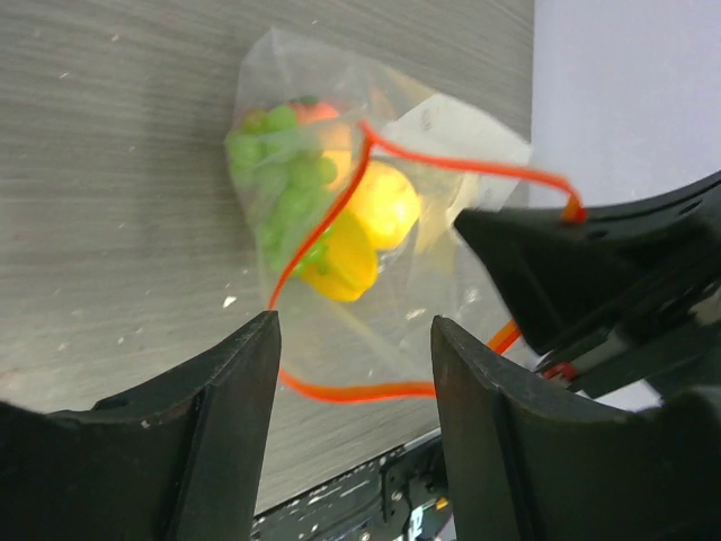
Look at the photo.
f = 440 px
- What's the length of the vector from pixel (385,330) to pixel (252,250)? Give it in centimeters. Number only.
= 18.6
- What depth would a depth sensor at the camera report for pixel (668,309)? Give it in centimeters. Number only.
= 15.0
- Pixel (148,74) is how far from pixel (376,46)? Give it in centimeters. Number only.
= 23.8
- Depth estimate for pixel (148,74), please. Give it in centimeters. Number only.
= 30.3
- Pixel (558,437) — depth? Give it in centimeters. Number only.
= 5.5
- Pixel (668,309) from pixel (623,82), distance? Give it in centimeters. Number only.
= 63.1
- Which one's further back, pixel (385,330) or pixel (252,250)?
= pixel (385,330)
